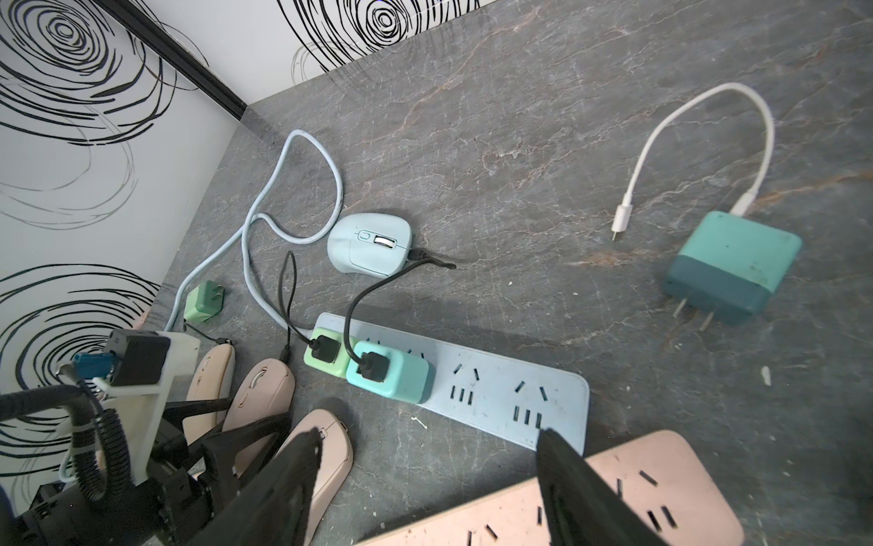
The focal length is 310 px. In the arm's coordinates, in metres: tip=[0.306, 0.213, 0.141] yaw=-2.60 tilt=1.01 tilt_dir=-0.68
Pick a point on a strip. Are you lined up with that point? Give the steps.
Strip: pixel (495, 392)
Spot straight below the gripper: (516, 440)
Gap right in the picture ≈ -0.009 m
Gap up in the picture ≈ 0.025 m
Picture right, in the arm's axes = (cos(yaw), sin(yaw)) = (cos(-2.60), sin(-2.60)) = (-0.857, -0.516)
Picture up, in the arm's axes = (-sin(yaw), cos(yaw)) = (0.516, -0.857)
Move = gap right × picture right + gap up × picture up = -0.009 × (-0.857, -0.516) + 0.025 × (0.516, -0.857) = (0.021, -0.017) m
Goal = tip + move = (0.306, 0.213) + (0.021, -0.017) = (0.327, 0.196) m
Distance to move = √(0.021² + (-0.017)²) = 0.027 m
Lined up (within 0.02 m)? 0.027 ≥ 0.02, so no
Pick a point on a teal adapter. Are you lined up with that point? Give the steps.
Teal adapter: pixel (731, 264)
Spot straight below the gripper: (516, 440)
Gap right in the picture ≈ 0.122 m
Gap up in the picture ≈ 0.078 m
Picture right, in the arm's axes = (cos(yaw), sin(yaw)) = (cos(-2.60), sin(-2.60)) = (-0.857, -0.516)
Picture up, in the arm's axes = (-sin(yaw), cos(yaw)) = (0.516, -0.857)
Move = gap right × picture right + gap up × picture up = 0.122 × (-0.857, -0.516) + 0.078 × (0.516, -0.857) = (-0.064, -0.130) m
Goal = tip + move = (0.306, 0.213) + (-0.064, -0.130) = (0.242, 0.083) m
Distance to move = √((-0.064)² + (-0.130)²) = 0.145 m
Lined up (within 0.02 m)? 0.145 ≥ 0.02, so no
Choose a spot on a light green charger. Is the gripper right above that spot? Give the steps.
Light green charger: pixel (331, 367)
Spot straight below the gripper: (516, 440)
Gap right in the picture ≈ -0.102 m
Gap up in the picture ≈ 0.039 m
Picture right, in the arm's axes = (cos(yaw), sin(yaw)) = (cos(-2.60), sin(-2.60)) = (-0.857, -0.516)
Picture up, in the arm's axes = (-sin(yaw), cos(yaw)) = (0.516, -0.857)
Move = gap right × picture right + gap up × picture up = -0.102 × (-0.857, -0.516) + 0.039 × (0.516, -0.857) = (0.108, 0.019) m
Goal = tip + move = (0.306, 0.213) + (0.108, 0.019) = (0.414, 0.232) m
Distance to move = √(0.108² + 0.019²) = 0.110 m
Lined up (within 0.02 m)? 0.110 ≥ 0.02, so no
